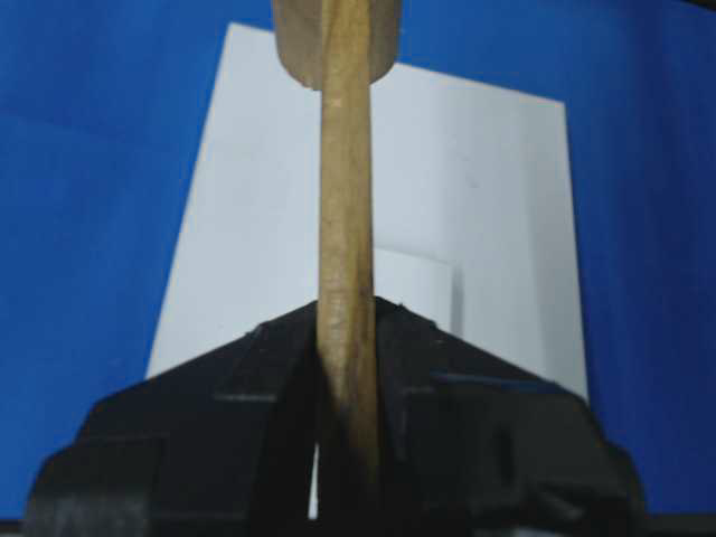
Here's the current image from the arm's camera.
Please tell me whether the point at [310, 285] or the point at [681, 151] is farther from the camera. point at [681, 151]
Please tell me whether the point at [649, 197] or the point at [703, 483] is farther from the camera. point at [649, 197]
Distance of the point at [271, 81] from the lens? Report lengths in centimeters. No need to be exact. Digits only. 43
